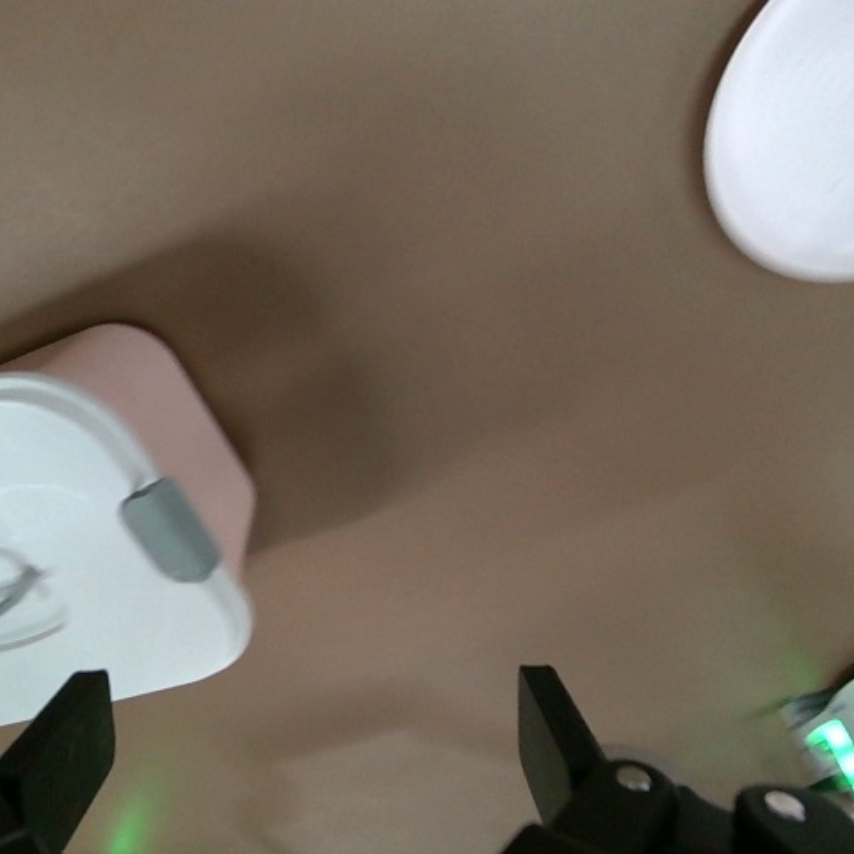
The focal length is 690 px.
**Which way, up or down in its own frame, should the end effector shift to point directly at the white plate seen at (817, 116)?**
up

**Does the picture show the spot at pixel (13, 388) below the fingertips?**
no

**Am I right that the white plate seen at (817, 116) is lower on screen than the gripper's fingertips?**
no

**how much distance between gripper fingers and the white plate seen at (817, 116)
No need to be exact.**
~0.41 m

